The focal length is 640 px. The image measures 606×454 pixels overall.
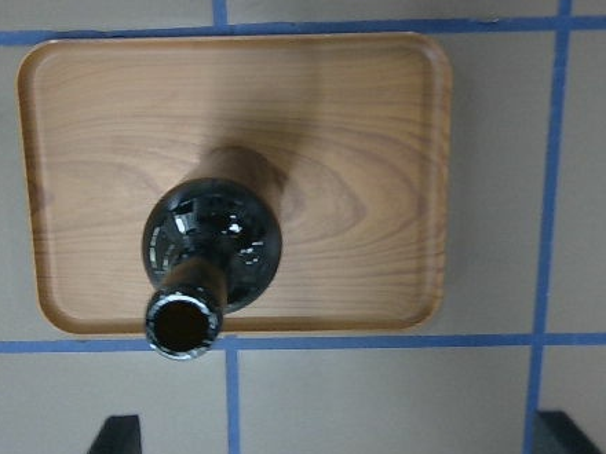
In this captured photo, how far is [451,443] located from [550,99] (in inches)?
11.30

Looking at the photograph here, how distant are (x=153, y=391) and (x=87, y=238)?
0.449 ft

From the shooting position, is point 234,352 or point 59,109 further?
point 234,352

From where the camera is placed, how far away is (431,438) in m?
0.54

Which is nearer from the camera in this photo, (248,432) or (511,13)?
(511,13)

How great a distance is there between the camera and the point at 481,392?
52.6 centimetres

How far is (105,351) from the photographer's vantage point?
1.673 ft

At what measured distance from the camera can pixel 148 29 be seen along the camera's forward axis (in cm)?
44.6

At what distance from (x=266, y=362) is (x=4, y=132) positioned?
0.27 meters

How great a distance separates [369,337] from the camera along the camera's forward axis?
20.13 inches

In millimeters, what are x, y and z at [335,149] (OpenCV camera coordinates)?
(24, -58, 469)

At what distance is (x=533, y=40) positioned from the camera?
17.88 inches

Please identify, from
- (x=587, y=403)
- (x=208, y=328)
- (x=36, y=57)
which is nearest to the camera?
(x=208, y=328)

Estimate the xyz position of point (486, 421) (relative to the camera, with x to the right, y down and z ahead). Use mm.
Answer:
(150, 159, 533)

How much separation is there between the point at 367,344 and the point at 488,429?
4.99 inches

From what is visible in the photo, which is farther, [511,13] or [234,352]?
[234,352]

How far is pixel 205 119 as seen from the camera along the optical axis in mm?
462

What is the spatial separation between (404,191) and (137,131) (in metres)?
0.20

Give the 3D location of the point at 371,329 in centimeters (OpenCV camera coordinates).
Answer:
(5.3, 8.0, 50.6)

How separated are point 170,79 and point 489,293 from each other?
293 millimetres

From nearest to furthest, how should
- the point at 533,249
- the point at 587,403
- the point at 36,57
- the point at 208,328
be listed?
the point at 208,328 → the point at 36,57 → the point at 533,249 → the point at 587,403

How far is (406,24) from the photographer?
1.473 ft

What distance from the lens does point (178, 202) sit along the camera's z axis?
31.3 cm
